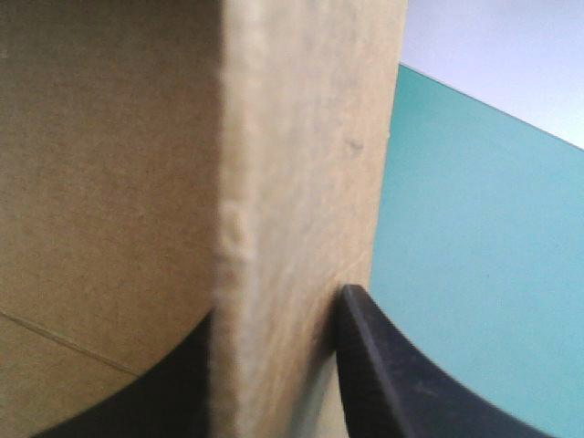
Q1. Please estimate how far the smooth teal-green cover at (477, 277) lies ahead of the gripper tips along its pointing axis. (Unit: m) Digits only.
A1. 0.317

Q2. Figure out whether the smooth teal-green cover lies left or right of the hand.
A2. right

